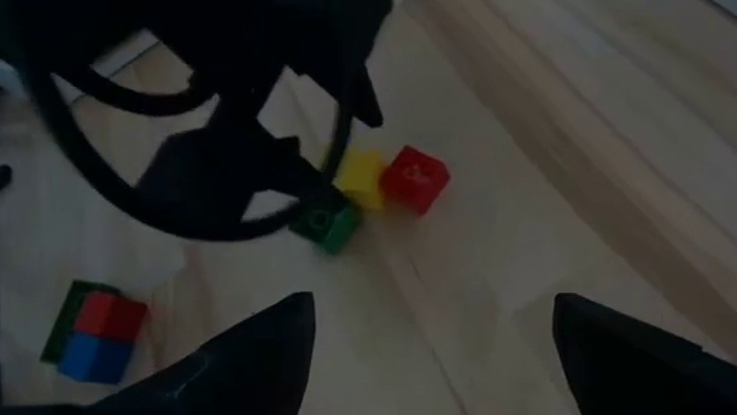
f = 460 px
- In the wrist camera image, does the small red brick @ 111,316 need to be moved right or left to be at the small yellow brick @ 359,171?
A. left B. right
- B. right
- Is the small red brick @ 111,316 over 6 centimetres across?
A. No B. Yes
- A. No
- To get the small red brick @ 111,316 to the small yellow brick @ 359,171, which way does it have to go in the frame: down or up?
A. up B. down
- A. up
